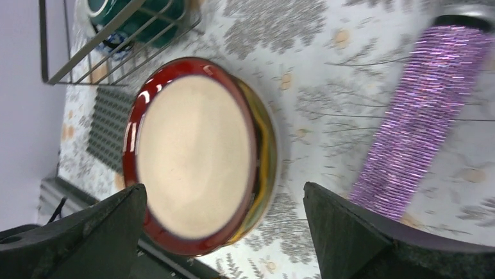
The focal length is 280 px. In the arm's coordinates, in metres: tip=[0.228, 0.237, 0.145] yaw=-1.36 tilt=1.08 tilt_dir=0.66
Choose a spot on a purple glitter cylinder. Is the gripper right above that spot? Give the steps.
Purple glitter cylinder: pixel (441, 72)
Going straight down, the gripper lands at: (320, 179)
Gap right in the image ≈ 0.093 m
Gap up in the image ≈ 0.071 m
Image right, in the arm's axes = (cos(yaw), sin(yaw)) = (cos(-1.36), sin(-1.36)) = (0.209, -0.978)
Image up, in the arm's axes = (-sin(yaw), cos(yaw)) = (0.978, 0.209)
Move = gap right × image right + gap up × image up = 0.093 × (0.209, -0.978) + 0.071 × (0.978, 0.209) = (0.089, -0.076) m
Goal = tip + move = (0.228, 0.237) + (0.089, -0.076) = (0.317, 0.161) m
Length of the move = √(0.089² + (-0.076)²) = 0.117 m
Lined up (within 0.02 m)? 0.117 ≥ 0.02, so no
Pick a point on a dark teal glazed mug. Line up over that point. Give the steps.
Dark teal glazed mug: pixel (104, 11)
Going straight down, the gripper lands at: (320, 179)
Gap right in the image ≈ -0.187 m
Gap up in the image ≈ 0.180 m
Image right, in the arm's axes = (cos(yaw), sin(yaw)) = (cos(-1.36), sin(-1.36)) = (0.209, -0.978)
Image up, in the arm's axes = (-sin(yaw), cos(yaw)) = (0.978, 0.209)
Move = gap right × image right + gap up × image up = -0.187 × (0.209, -0.978) + 0.180 × (0.978, 0.209) = (0.137, 0.221) m
Goal = tip + move = (0.228, 0.237) + (0.137, 0.221) = (0.365, 0.458) m
Length of the move = √(0.137² + 0.221²) = 0.260 m
Already lined up (within 0.02 m)? 0.260 ≥ 0.02, so no
